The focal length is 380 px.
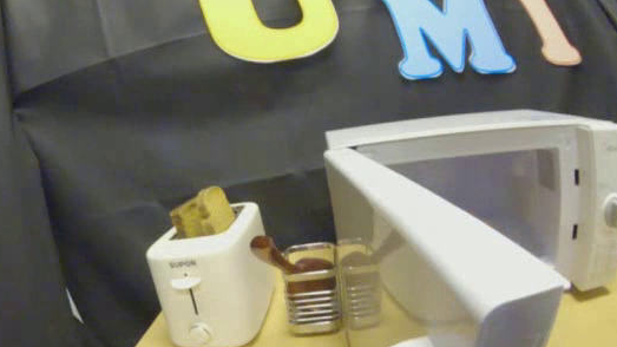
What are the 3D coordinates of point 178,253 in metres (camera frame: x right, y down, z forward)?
(-0.167, 0.117, 0.456)

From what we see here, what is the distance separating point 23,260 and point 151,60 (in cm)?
58.8

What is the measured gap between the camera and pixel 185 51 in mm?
796

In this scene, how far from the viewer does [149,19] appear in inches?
31.11

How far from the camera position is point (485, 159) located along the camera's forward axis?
1.394 ft

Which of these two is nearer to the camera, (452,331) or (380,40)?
(452,331)

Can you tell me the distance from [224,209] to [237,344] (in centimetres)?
23.7

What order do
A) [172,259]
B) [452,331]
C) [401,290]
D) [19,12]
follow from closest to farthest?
[452,331] < [401,290] < [172,259] < [19,12]

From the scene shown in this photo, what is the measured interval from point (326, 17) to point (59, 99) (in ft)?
2.195

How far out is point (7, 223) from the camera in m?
0.582

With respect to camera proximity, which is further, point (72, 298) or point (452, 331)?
point (72, 298)

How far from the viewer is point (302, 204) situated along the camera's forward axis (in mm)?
820

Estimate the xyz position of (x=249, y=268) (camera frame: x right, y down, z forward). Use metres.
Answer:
(-0.079, 0.149, 0.503)

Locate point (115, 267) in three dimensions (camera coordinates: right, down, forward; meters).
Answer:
(-0.449, 0.247, 0.772)

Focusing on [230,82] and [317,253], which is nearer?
[317,253]

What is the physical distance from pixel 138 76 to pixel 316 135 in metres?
0.424

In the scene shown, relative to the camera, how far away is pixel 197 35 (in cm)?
80.4

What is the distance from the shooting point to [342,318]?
508 mm

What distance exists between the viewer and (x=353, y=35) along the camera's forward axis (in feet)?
2.861

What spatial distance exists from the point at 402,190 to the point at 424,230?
0.223 feet

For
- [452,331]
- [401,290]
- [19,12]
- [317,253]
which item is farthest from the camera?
[19,12]

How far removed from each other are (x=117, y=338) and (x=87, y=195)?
0.449 meters

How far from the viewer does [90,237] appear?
0.743 m
